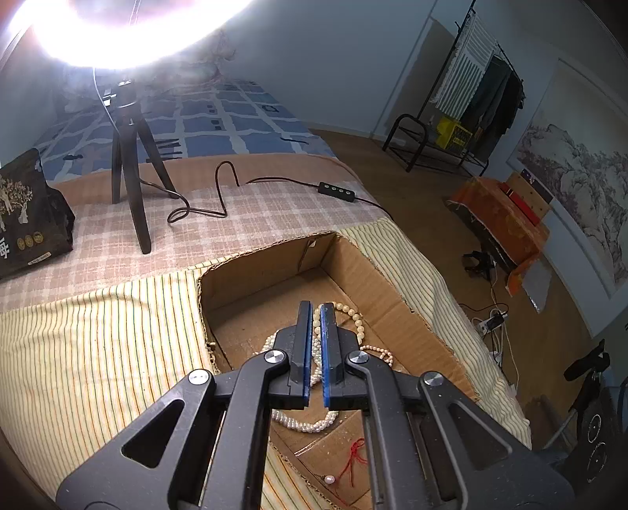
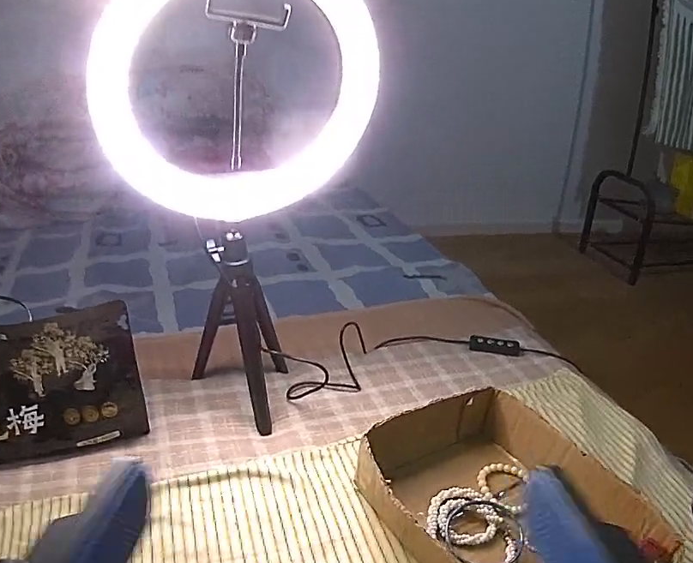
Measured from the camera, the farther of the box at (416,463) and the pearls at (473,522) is the box.
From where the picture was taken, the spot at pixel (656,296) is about 175.5 cm away.
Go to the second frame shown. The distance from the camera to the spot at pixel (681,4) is 154.0 cm.
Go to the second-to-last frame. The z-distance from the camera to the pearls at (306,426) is 16.9 cm.
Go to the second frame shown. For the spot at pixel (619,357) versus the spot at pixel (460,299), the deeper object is the spot at pixel (619,357).
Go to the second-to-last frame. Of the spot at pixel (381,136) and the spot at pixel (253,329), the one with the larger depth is the spot at pixel (381,136).
